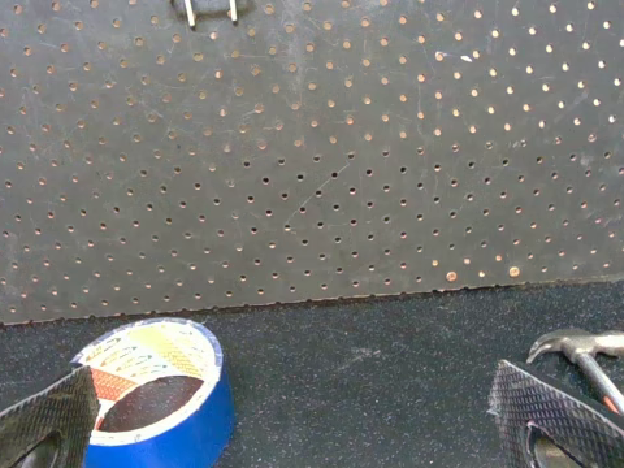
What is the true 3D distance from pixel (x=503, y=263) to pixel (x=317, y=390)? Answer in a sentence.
The segment joining pixel (x=503, y=263) and pixel (x=317, y=390) has a length of 7.2 in.

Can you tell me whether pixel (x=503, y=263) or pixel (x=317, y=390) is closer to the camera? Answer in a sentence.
Checking pixel (x=503, y=263) against pixel (x=317, y=390), the one with less depth is pixel (x=317, y=390).

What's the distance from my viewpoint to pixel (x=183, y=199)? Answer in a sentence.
Relative to the camera, pixel (x=183, y=199) sits at a depth of 12.6 in.

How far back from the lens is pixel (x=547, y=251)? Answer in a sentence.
Seen from the camera, pixel (x=547, y=251) lies at a depth of 13.6 in.

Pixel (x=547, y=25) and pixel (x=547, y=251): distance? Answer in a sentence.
The distance of pixel (x=547, y=25) from pixel (x=547, y=251) is about 6.5 in.

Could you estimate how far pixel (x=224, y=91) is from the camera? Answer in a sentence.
Seen from the camera, pixel (x=224, y=91) lies at a depth of 11.7 in.

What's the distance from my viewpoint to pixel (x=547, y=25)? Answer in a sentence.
In this image, the depth of pixel (x=547, y=25) is roughly 11.4 in.

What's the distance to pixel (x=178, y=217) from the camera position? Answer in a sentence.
Pixel (x=178, y=217) has a depth from the camera of 12.8 in.

